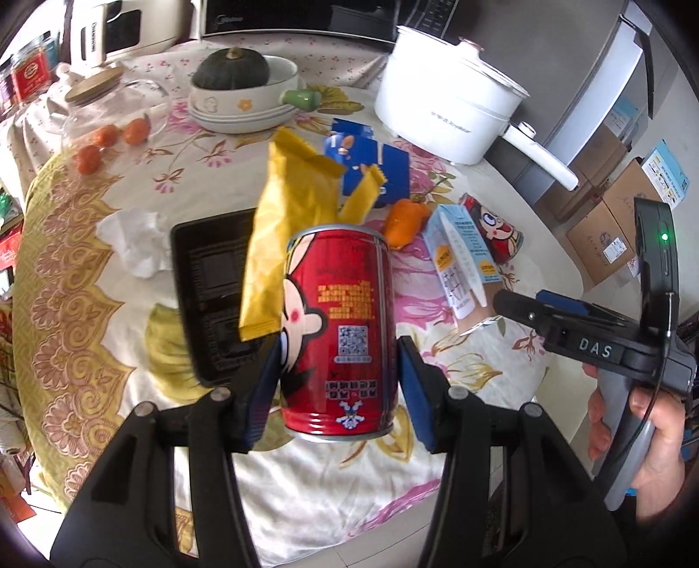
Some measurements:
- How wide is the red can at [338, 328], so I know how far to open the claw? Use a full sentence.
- A gripper closing on the red can at [338, 328] needs an opening of about 4.5 cm.
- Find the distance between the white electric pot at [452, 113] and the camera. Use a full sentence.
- Seen from the camera, the white electric pot at [452, 113] lies at a depth of 29.4 cm.
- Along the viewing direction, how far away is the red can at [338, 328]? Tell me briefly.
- The depth of the red can at [338, 328] is 9.5 cm.
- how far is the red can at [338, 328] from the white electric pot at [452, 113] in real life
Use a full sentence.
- Measured in 3D, the distance from the white electric pot at [452, 113] to the red can at [338, 328] is 34.9 cm.
